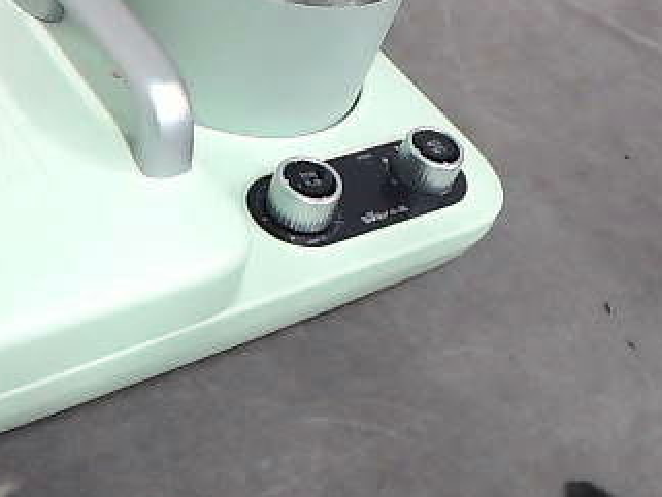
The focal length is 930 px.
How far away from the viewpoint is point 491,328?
51.8 centimetres

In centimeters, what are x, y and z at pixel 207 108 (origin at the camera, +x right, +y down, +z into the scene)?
(-6.1, -6.9, 46.2)

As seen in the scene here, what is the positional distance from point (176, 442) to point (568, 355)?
0.232 m

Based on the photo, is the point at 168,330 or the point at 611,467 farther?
the point at 611,467

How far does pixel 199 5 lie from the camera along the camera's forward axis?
0.426m

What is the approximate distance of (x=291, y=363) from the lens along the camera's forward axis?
0.457 meters

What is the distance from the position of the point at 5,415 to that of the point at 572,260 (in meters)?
0.361

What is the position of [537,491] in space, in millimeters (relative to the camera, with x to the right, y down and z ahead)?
(99, 117, 451)

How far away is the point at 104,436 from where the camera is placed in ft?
1.307

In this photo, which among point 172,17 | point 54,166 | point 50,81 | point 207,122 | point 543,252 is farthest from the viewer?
point 543,252

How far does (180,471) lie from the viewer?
1.307 ft

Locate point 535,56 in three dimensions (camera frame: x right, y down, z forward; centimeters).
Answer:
(15.7, -14.8, 74.0)

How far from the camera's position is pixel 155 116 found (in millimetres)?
373

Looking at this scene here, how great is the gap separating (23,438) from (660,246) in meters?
0.423

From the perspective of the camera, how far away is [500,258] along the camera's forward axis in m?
0.561

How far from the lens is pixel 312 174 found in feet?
1.450

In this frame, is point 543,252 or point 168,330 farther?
point 543,252

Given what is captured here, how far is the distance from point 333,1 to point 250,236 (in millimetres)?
120

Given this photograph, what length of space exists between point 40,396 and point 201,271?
79 millimetres

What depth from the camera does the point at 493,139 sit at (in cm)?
64.6

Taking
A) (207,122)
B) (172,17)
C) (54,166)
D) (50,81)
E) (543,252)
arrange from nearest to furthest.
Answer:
(54,166) < (50,81) < (172,17) < (207,122) < (543,252)

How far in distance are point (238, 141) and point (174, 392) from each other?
131 mm

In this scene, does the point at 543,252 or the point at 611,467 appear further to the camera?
the point at 543,252
